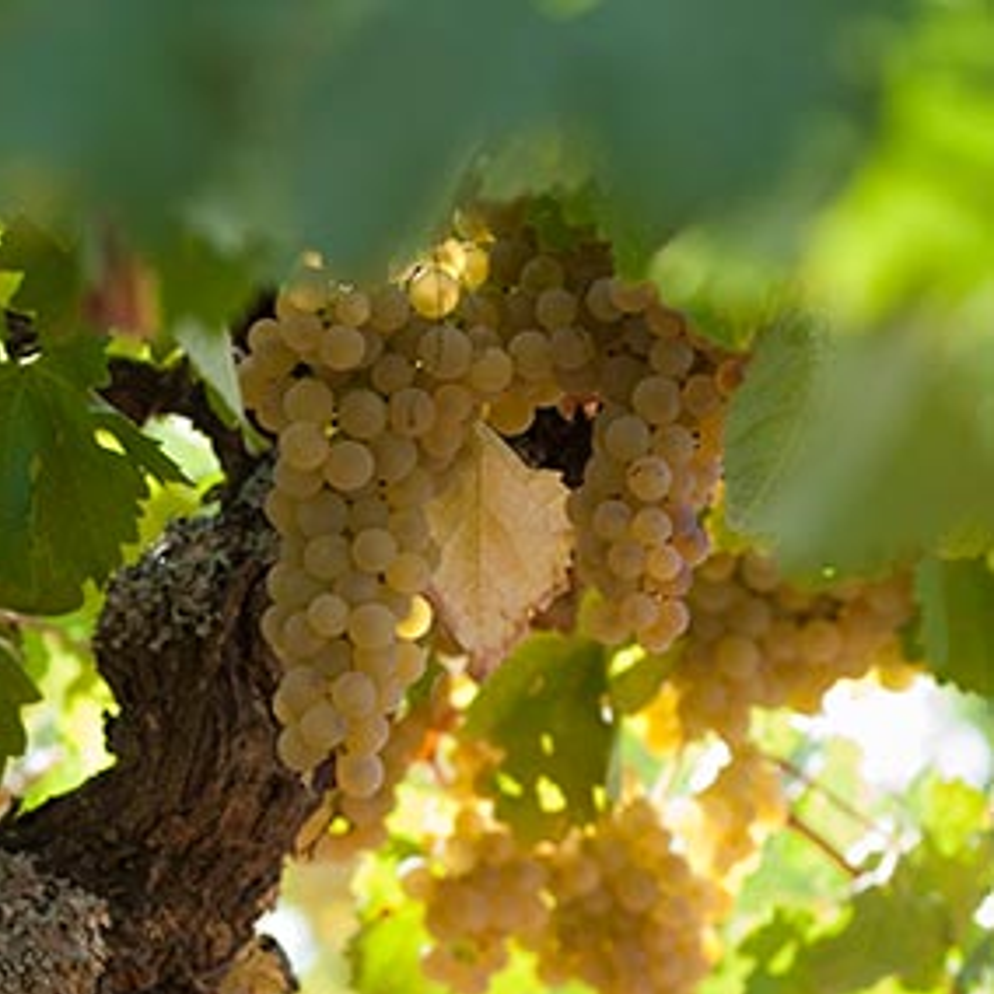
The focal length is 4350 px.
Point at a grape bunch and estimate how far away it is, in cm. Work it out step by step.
Position in the image: (418, 425)
Opposite edges: (278, 712), (642, 285)
Apparent span = sqrt((642 - 278)^2 + (712 - 285)^2) = 561 px
Actual span ≈ 17.9 cm
Depth = focal length * actual span / apparent span = 4350 * 17.9 / 561 = 138.8 cm
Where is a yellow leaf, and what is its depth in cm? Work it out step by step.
Position in the image: (498, 547)
Opposite edges: (488, 673), (502, 439)
Apparent span = sqrt((502 - 488)^2 + (673 - 439)^2) = 234 px
Actual span ≈ 7.8 cm
Depth = focal length * actual span / apparent span = 4350 * 7.8 / 234 = 145.0 cm
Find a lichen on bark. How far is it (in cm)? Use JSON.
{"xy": [5, 939], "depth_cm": 146.9}
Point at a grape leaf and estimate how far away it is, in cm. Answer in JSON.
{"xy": [22, 470], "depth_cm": 144.6}
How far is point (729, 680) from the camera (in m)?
1.571
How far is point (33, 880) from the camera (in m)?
1.494
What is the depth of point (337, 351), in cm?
137.5
